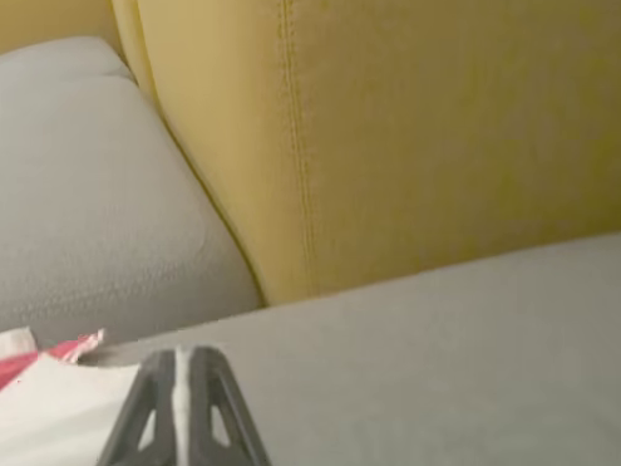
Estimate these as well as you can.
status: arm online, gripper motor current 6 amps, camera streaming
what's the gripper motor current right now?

6 amps

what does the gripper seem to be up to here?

maybe picking up something white and red off a sofa

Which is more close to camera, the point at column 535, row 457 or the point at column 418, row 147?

The point at column 535, row 457.

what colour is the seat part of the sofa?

the seat is grey.

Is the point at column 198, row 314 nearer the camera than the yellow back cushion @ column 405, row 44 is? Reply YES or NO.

NO.

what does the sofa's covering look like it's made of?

some kind of woven fabric

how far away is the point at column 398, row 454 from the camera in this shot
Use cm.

Around 23.0 cm.

